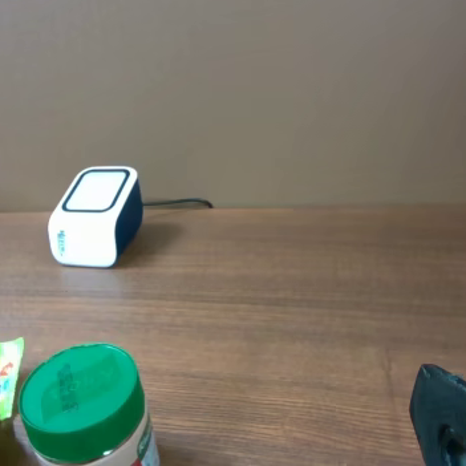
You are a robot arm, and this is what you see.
Input: Distance from the end of the fingers to the jar at (x=82, y=400), please.
Output: 15.4 cm
